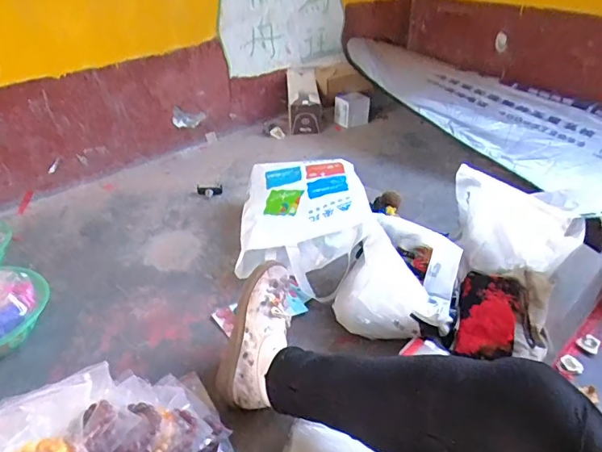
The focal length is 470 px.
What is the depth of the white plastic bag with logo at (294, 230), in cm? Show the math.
Edges: (320, 160), (321, 302)
Real size ≈ 32.3 cm
Apparent size = √((321 − 320)² + (302 − 160)²) = 142 px
Distance from the camera = focal length × real size / apparent size = 470 × 32.3 / 142 = 106.9 cm
